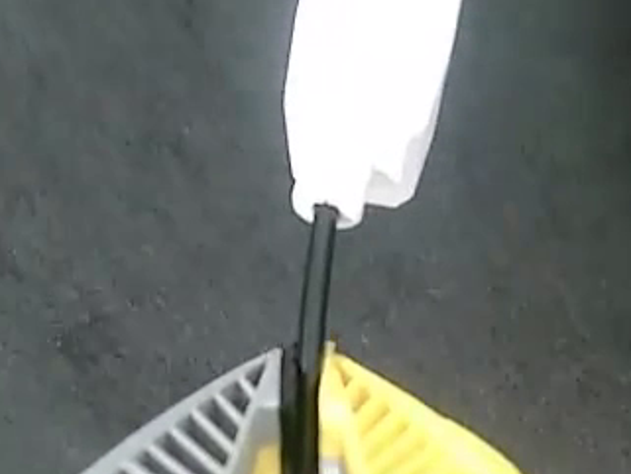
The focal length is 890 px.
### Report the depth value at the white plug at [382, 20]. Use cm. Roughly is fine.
Roughly 13 centimeters

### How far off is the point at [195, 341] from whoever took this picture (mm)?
Roughly 257 millimeters

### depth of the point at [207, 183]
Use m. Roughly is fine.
Roughly 0.25 meters

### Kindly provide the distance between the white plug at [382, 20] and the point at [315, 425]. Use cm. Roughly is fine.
Roughly 6 centimeters

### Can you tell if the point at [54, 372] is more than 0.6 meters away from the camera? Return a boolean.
False

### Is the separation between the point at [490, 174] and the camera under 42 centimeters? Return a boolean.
True

